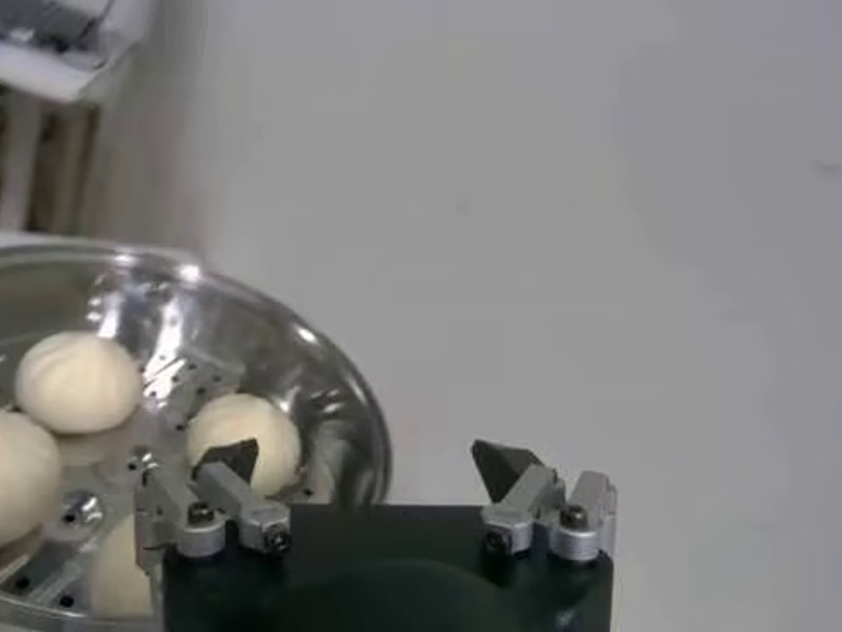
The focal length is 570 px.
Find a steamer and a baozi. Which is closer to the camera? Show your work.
Steamer: at (303, 344), depth ≈ 44.7 cm
Baozi: at (81, 380), depth ≈ 36.9 cm
Compare the depths: 36.9 < 44.7
Closer to the camera: baozi
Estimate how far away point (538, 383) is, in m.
0.463
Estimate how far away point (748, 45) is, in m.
0.331
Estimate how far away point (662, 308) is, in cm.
37.6
